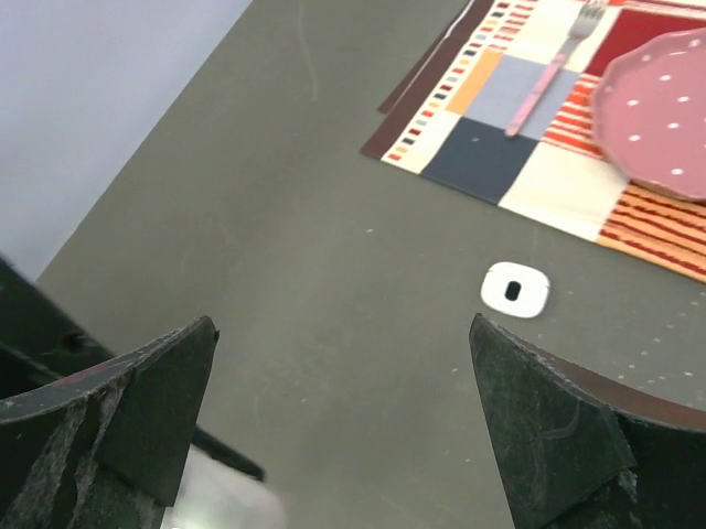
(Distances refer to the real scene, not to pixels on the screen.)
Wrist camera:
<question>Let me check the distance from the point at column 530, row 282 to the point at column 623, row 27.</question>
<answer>Approximately 327 millimeters</answer>
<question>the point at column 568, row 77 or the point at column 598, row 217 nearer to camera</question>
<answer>The point at column 598, row 217</answer>
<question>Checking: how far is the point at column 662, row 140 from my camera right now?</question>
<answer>Approximately 397 millimeters</answer>
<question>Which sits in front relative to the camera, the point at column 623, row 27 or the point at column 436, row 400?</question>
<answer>The point at column 436, row 400</answer>
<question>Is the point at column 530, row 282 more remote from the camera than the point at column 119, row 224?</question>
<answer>No</answer>
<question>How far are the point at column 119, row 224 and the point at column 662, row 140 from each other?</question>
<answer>Approximately 634 millimeters</answer>
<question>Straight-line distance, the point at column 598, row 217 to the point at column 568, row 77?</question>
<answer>Approximately 178 millimeters</answer>
